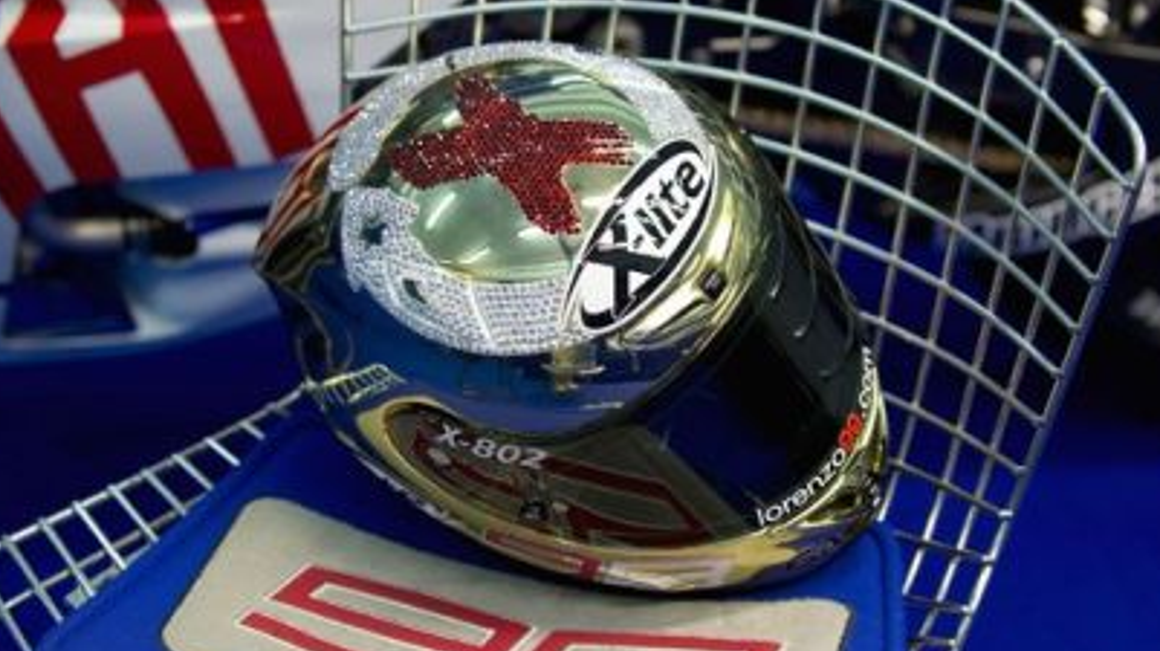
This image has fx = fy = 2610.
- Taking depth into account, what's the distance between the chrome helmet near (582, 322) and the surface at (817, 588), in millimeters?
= 216
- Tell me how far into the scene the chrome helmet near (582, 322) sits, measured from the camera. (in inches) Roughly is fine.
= 49
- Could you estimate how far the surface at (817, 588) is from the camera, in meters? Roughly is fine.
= 1.36
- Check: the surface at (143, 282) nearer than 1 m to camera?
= No
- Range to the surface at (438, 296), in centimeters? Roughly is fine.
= 126
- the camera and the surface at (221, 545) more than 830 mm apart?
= Yes
